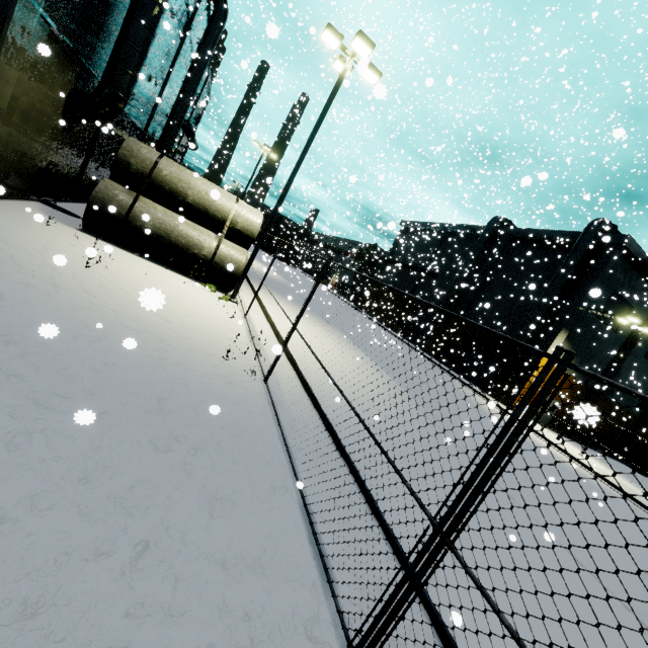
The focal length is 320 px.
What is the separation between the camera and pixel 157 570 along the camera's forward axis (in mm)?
2629

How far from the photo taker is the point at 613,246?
24938 mm

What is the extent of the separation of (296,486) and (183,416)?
6.14 ft

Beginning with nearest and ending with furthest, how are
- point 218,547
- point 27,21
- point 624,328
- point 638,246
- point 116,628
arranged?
point 116,628, point 218,547, point 27,21, point 638,246, point 624,328

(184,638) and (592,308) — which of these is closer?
(184,638)

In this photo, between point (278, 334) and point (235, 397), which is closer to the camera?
point (235, 397)

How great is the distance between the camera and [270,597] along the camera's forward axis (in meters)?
2.90

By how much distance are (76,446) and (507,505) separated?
8.26 m

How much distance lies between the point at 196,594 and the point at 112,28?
17.8 m

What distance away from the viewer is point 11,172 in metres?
10.2

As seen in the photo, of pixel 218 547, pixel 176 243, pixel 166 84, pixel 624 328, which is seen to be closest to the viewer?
pixel 218 547

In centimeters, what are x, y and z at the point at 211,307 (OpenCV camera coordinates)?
(-369, -55, 1060)

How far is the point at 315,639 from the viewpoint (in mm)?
2750

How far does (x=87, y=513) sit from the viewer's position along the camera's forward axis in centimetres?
277

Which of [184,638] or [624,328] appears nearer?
[184,638]

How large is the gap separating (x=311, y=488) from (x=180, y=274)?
10544mm

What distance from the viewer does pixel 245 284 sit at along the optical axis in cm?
1884

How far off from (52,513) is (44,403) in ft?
4.83

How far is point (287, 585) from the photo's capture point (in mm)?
3072

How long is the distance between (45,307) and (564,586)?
32.2ft

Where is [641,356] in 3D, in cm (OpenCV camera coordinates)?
(3078, 319, 3142)

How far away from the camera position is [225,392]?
19.3 ft

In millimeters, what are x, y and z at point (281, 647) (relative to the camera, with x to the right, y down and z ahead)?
(-335, 2578, 2582)
